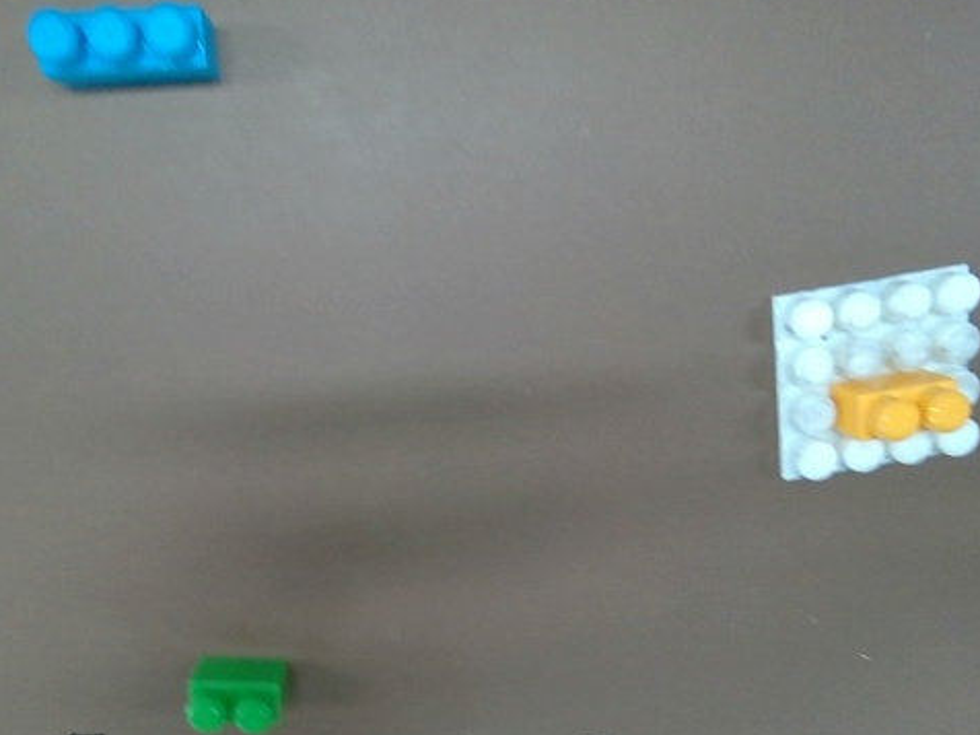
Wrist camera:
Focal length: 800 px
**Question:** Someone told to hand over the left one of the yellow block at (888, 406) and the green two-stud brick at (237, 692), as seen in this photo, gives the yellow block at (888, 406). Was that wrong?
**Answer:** yes

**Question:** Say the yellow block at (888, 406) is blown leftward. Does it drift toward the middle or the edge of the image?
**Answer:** the middle

